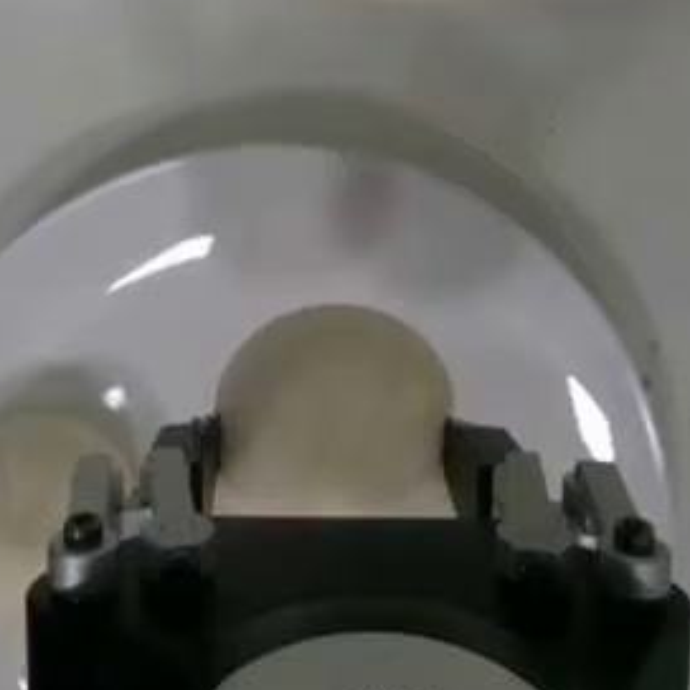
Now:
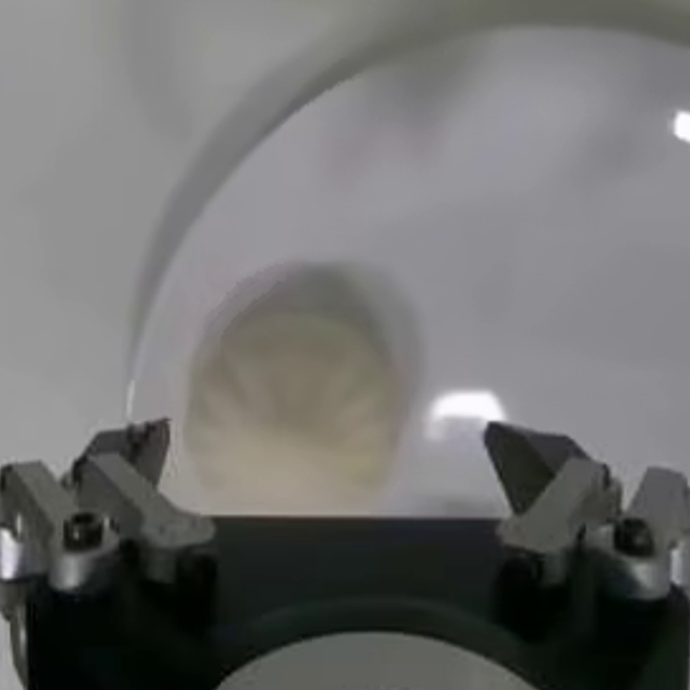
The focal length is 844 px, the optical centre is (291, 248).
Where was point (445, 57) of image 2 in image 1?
[183, 168]
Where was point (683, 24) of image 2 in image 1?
[421, 134]
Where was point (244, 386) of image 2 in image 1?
out of view
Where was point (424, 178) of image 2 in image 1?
[170, 281]
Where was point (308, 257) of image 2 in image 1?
[56, 356]
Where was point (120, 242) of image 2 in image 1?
out of view
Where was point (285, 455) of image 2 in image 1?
[12, 563]
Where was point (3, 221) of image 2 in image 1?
out of view
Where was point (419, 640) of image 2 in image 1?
on the gripper
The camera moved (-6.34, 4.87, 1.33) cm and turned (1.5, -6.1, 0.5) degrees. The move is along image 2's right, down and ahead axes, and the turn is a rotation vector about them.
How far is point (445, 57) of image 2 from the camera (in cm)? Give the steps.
Match in image 1: (183, 168)
Lens distortion: small
Without the rotation = (183, 168) rotated by (-1.5, 6.1, -0.5) degrees = (273, 191)
Disparity in x = 273 - 445 = -172 px
Pixels from centre = 273 - 291 = -18 px
Depth = (focal length · move right - pixels from centre · move ahead) / disparity = (844 · (-6.34) - (-18) · 1.33) / (-172) = (-5350.96 - (-23.94)) / (-172) = -5327.02 / (-172) = 31.0 cm
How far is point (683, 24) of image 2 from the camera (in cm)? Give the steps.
Match in image 1: (421, 134)
Lens distortion: small
Without the rotation = (421, 134) rotated by (-1.5, 6.1, -0.5) degrees = (513, 153)
Disparity in x = 513 - 683 = -170 px
Pixels from centre = 513 - 291 = 222 px
Depth = (focal length · move right - pixels from centre · move ahead) / disparity = (844 · (-6.34) - 222 · 1.33) / (-170) = (-5350.96 - 295.26) / (-170) = -5646.22 / (-170) = 33.2 cm
